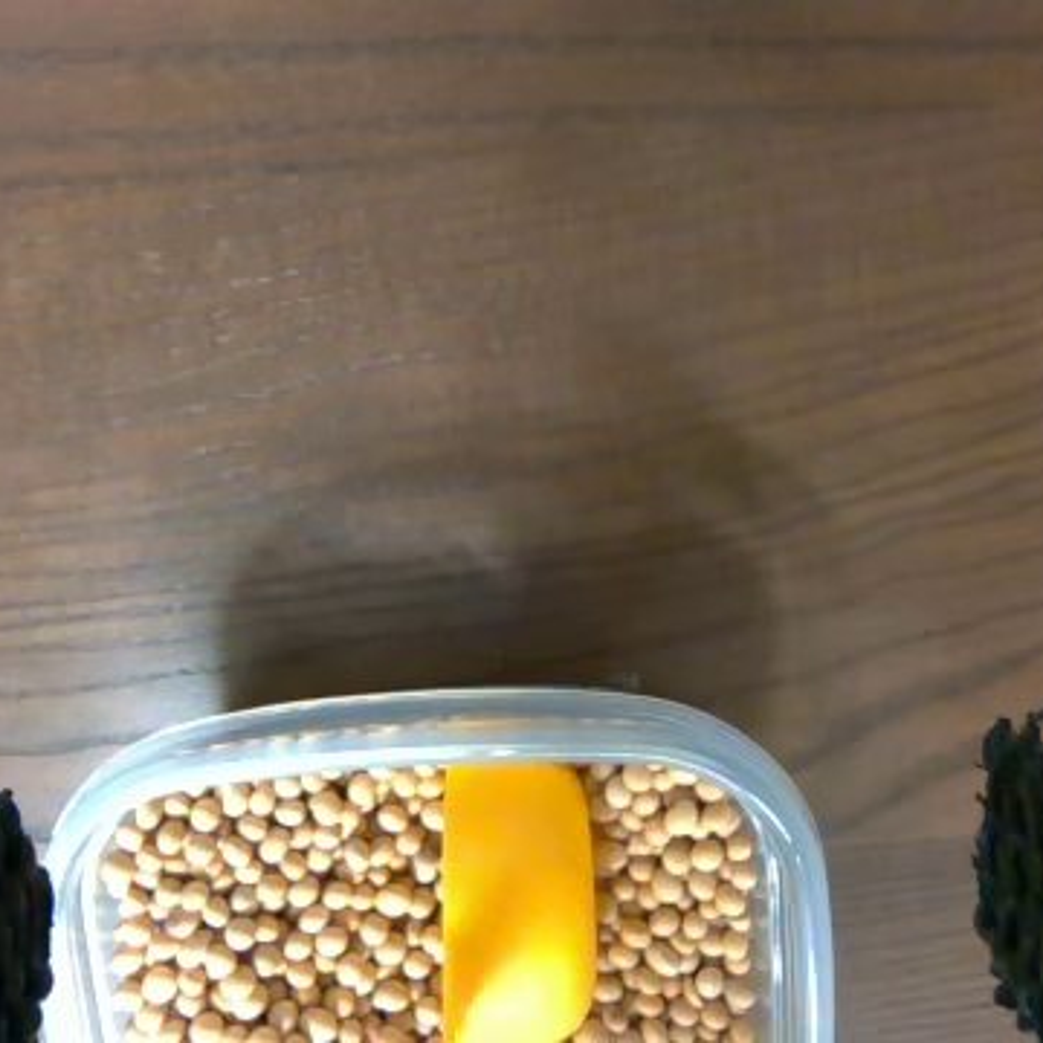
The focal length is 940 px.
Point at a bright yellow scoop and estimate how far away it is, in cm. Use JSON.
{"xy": [520, 838], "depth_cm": 18.8}
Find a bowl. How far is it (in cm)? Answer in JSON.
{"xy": [473, 725], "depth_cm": 18.4}
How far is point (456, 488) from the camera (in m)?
0.25
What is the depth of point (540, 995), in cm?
18.2
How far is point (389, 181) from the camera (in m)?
0.23
